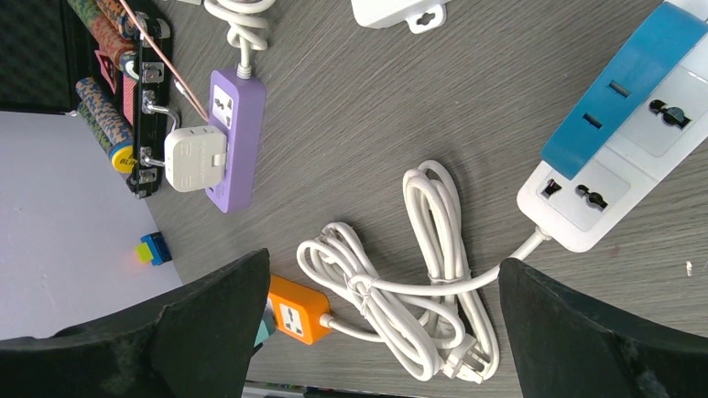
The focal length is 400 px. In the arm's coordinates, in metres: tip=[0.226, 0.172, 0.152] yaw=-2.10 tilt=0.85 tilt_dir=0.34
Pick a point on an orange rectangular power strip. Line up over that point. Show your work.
Orange rectangular power strip: pixel (300, 304)
Spot straight below the gripper: (512, 197)
Offset right in the picture ≈ -0.214 m
Offset up in the picture ≈ -0.163 m
Picture right, in the arm's axes = (cos(yaw), sin(yaw)) = (cos(-2.10), sin(-2.10)) = (-0.505, -0.863)
Picture up, in the arm's axes = (-sin(yaw), cos(yaw)) = (0.863, -0.505)
Move = offset right * picture right + offset up * picture up = -0.214 * (-0.505, -0.863) + (-0.163) * (0.863, -0.505) = (-0.033, 0.267) m
New position = tip + move = (0.226, 0.172) + (-0.033, 0.267) = (0.193, 0.439) m
Distance to move = sqrt((-0.033)^2 + 0.267^2) = 0.269 m
Lined up to begin with (within 0.02 m)? 0.269 >= 0.02, so no
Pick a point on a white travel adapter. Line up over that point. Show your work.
White travel adapter: pixel (195, 145)
Spot straight below the gripper: (512, 197)
Offset right in the picture ≈ -0.302 m
Offset up in the picture ≈ -0.001 m
Picture right, in the arm's axes = (cos(yaw), sin(yaw)) = (cos(-2.10), sin(-2.10)) = (-0.505, -0.863)
Picture up, in the arm's axes = (-sin(yaw), cos(yaw)) = (0.863, -0.505)
Move = offset right * picture right + offset up * picture up = -0.302 * (-0.505, -0.863) + (-0.001) * (0.863, -0.505) = (0.152, 0.261) m
New position = tip + move = (0.226, 0.172) + (0.152, 0.261) = (0.378, 0.433) m
Distance to move = sqrt(0.152^2 + 0.261^2) = 0.302 m
Lined up to begin with (within 0.02 m)? 0.302 >= 0.02, so no
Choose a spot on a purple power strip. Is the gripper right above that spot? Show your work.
Purple power strip: pixel (230, 194)
Spot straight below the gripper: (512, 197)
Offset right in the picture ≈ -0.322 m
Offset up in the picture ≈ -0.065 m
Picture right, in the arm's axes = (cos(yaw), sin(yaw)) = (cos(-2.10), sin(-2.10)) = (-0.505, -0.863)
Picture up, in the arm's axes = (-sin(yaw), cos(yaw)) = (0.863, -0.505)
Move = offset right * picture right + offset up * picture up = -0.322 * (-0.505, -0.863) + (-0.065) * (0.863, -0.505) = (0.107, 0.311) m
New position = tip + move = (0.226, 0.172) + (0.107, 0.311) = (0.333, 0.483) m
Distance to move = sqrt(0.107^2 + 0.311^2) = 0.329 m
Lined up (within 0.02 m)? 0.329 >= 0.02, so no
